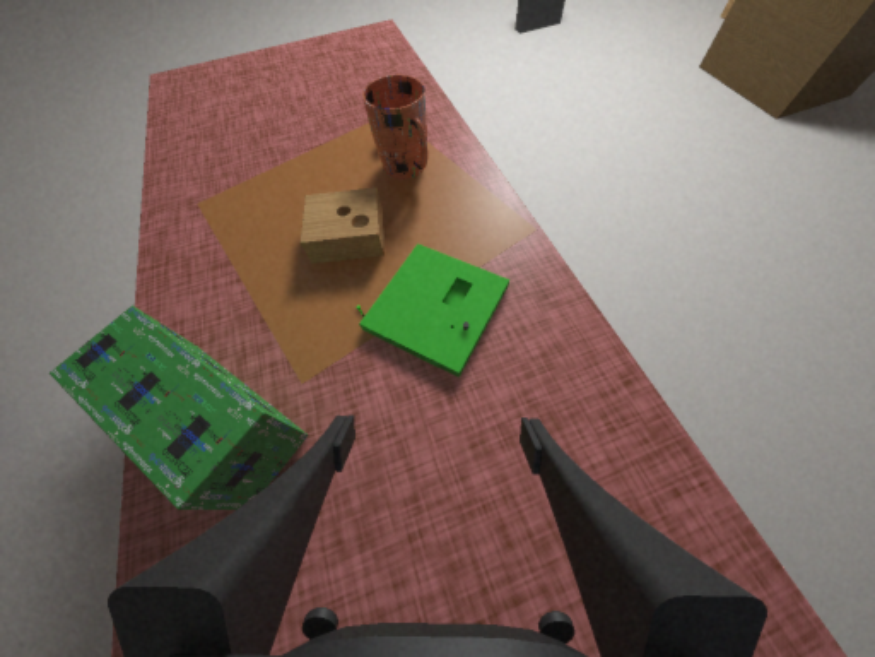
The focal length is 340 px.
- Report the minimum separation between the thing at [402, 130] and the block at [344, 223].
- 66 mm
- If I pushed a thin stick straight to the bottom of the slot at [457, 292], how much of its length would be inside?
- 12 mm
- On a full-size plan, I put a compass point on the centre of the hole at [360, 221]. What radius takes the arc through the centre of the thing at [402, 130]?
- 174 mm
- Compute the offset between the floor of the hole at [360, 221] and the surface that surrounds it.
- 9 mm
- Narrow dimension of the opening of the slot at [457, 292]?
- 23 mm
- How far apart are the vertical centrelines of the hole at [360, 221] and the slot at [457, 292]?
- 162 mm
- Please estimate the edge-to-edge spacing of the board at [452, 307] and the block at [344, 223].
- 39 mm
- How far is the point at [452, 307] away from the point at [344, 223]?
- 186 mm
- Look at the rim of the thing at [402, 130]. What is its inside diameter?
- 81 mm
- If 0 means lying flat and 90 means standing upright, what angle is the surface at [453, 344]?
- 0 degrees
